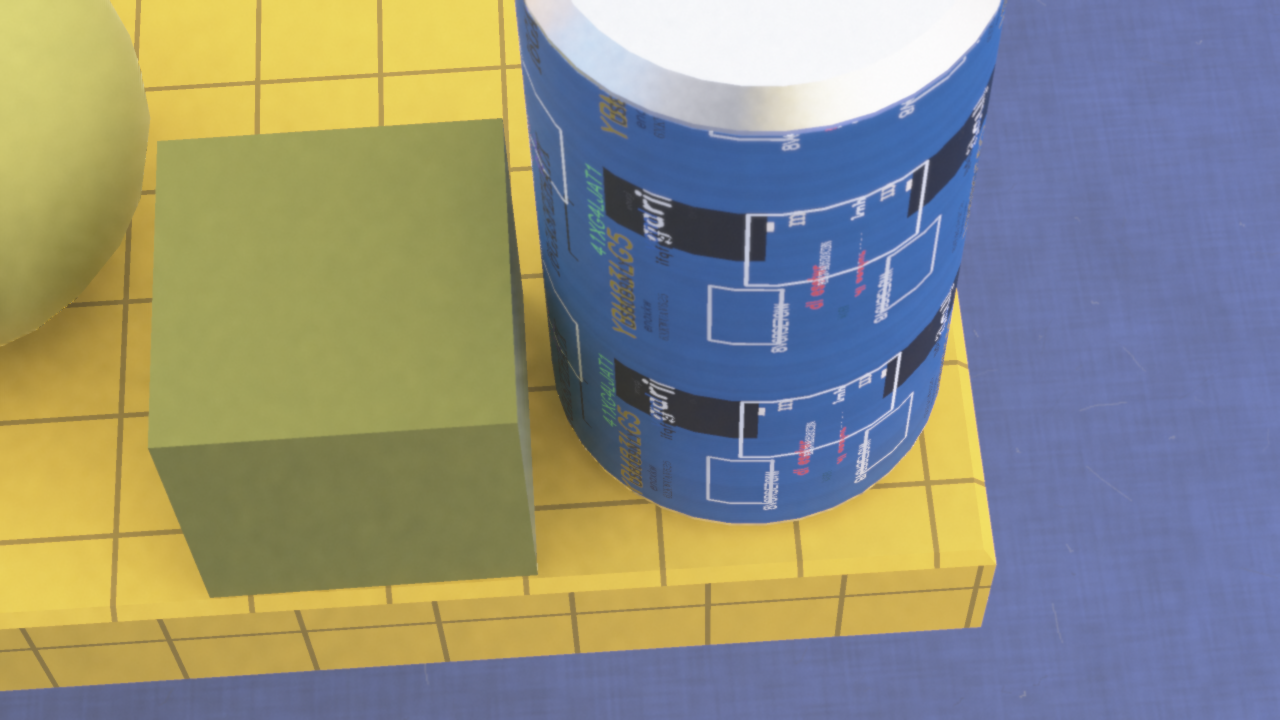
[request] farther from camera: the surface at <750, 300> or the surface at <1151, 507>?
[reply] The surface at <1151, 507>
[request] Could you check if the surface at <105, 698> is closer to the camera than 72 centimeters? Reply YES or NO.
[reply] NO
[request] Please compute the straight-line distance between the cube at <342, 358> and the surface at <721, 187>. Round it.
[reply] 8 centimeters
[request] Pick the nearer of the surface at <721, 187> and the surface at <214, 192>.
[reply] The surface at <721, 187>
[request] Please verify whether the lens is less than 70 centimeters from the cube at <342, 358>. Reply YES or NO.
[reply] YES
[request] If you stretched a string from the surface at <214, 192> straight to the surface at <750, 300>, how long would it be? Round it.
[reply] 9 centimeters
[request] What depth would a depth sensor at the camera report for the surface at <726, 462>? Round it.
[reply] 39 centimeters
